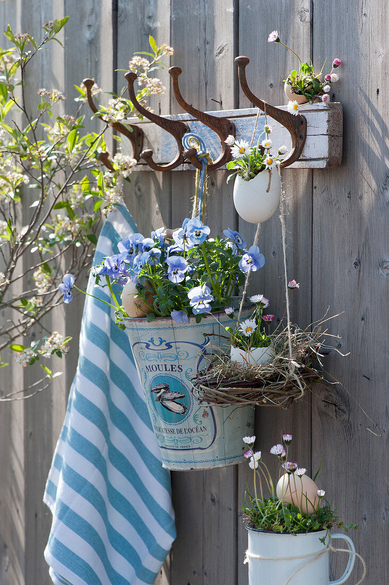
- Is the breadth of the hanging eggshell with daisies located at [257, 196] smaller than 3 cm?
a) No b) Yes
- a
- Length of the enamel bucket planter located at [176, 396] (longest side)?
a) 9.6 cm b) 17.2 cm
- b
- closest to cam between the brown egg located at [298, 492] and the white painted wood board located at [245, 125]?
a) the brown egg b) the white painted wood board
- a
- Estimate the camera's range to the hanging eggshell with daisies located at [257, 196].
a) 92.9 cm b) 159.9 cm c) 54.0 cm d) 275.0 cm
- a
- Please report the distance between the lens and the enamel bucket planter located at [176, 396].
a) 252.4 cm b) 157.7 cm c) 98.5 cm d) 61.6 cm
- c
